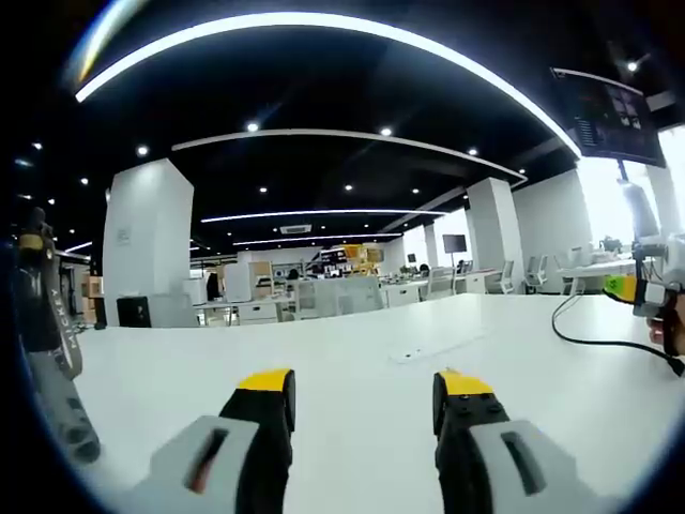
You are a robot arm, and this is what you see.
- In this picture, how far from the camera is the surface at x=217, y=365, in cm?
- Estimated at 38.2 centimetres.
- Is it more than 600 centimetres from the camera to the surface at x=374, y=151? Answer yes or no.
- no
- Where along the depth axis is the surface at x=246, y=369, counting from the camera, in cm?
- The depth is 37.5 centimetres.
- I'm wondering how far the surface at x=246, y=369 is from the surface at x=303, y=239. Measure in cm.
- Roughly 526.8 centimetres in a straight line.
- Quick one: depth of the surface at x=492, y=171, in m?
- About 3.824 metres from the camera.
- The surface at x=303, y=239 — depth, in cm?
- It's roughly 544.7 centimetres from the lens.
